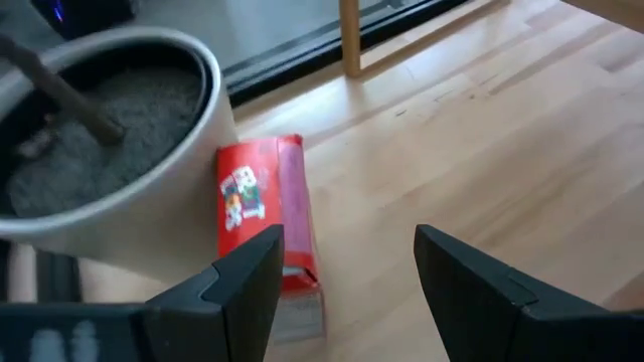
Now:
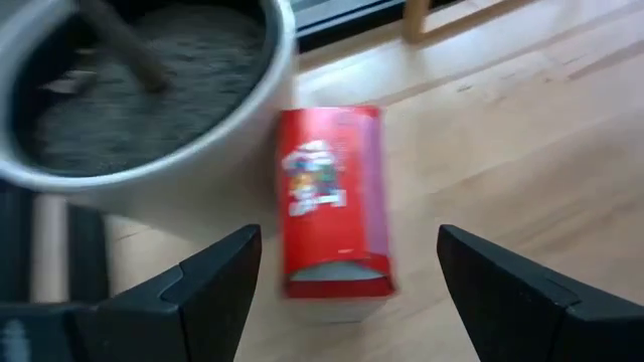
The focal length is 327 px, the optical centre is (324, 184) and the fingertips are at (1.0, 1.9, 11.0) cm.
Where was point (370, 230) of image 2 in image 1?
[290, 234]
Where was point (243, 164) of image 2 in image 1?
[189, 197]
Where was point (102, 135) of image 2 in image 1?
[65, 185]
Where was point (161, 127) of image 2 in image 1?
[117, 172]
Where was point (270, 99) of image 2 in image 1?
[204, 136]
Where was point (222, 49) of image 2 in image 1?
[167, 102]
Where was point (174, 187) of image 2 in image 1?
[132, 222]
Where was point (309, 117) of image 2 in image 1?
[238, 149]
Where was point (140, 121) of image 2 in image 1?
[98, 171]
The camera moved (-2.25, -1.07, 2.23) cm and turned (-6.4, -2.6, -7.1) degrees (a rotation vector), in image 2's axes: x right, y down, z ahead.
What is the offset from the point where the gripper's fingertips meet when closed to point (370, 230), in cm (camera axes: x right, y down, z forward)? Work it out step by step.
In image 1: (290, 234)
Lens distortion: small
With the camera's turn undone = (290, 234) rotated by (6.4, 2.6, 7.1) degrees = (302, 193)
Parallax in x = 302 - 370 = -68 px
Pixels from centre = 302 - 324 = -22 px
Depth = (focal length * move right - pixels from centre * move ahead) / parallax = (327 * (-2.25) - (-22) * 2.23) / (-68) = (-735.75 - (-49.06)) / (-68) = -686.69 / (-68) = 10.1 cm
Right of the camera = (x - centre x) * depth / focal length = (370 - 324) * 10.1 / 327 = 1.4 cm
Down from the camera = (y - centre y) * depth / focal length = (230 - 184) * 10.1 / 327 = 1.4 cm
From the fingertips = (right, down, depth) - fingertips = (1.4, 1.4, 10.1) - (1.0, 1.9, 11.0) = (0.4, -0.5, -0.9) cm
If I closed now, would that point be between the fingertips? yes
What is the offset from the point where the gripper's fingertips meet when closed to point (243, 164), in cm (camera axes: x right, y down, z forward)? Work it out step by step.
In image 1: (189, 197)
Lens distortion: small
With the camera's turn undone = (189, 197) rotated by (6.4, 2.6, 7.1) degrees = (207, 145)
Parallax in x = 207 - 243 = -36 px
Pixels from centre = 207 - 324 = -117 px
Depth = (focal length * move right - pixels from centre * move ahead) / parallax = (327 * (-2.25) - (-117) * 2.23) / (-36) = (-735.75 - (-260.91)) / (-36) = -474.84 / (-36) = 13.2 cm
Right of the camera = (x - centre x) * depth / focal length = (243 - 324) * 13.2 / 327 = -3.3 cm
Down from the camera = (y - centre y) * depth / focal length = (164 - 184) * 13.2 / 327 = -0.8 cm
From the fingertips = (right, down, depth) - fingertips = (-3.3, -0.8, 13.2) - (1.0, 1.9, 11.0) = (-4.3, -2.7, 2.2) cm
If I closed now, would that point be between the fingertips? no
